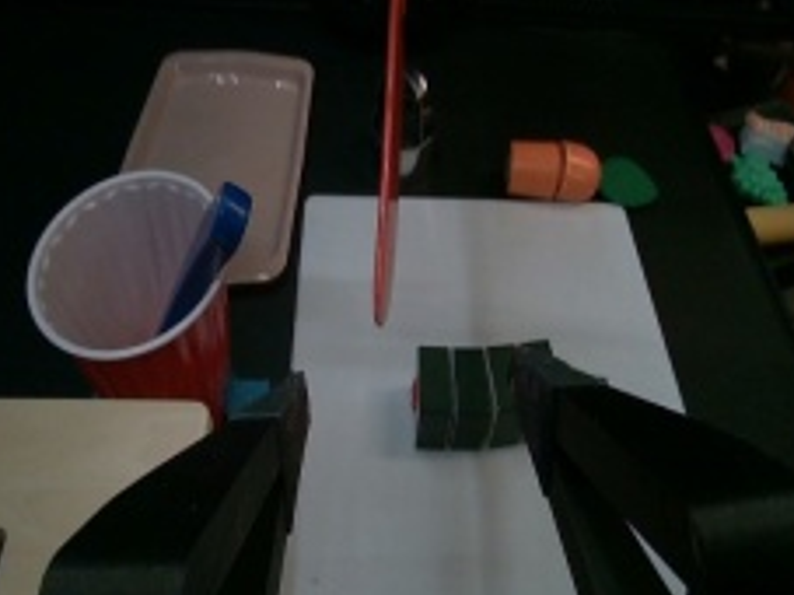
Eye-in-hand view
Looking at this photo, what's the depth of the green toy seen at (627, 187) (cm)? Answer: 48.1 centimetres
The orange toy seen at (554, 169) — real length (cm)? Answer: 7.8 centimetres
What's the camera depth reading for the orange toy seen at (554, 169) (cm)? Answer: 46.0 centimetres
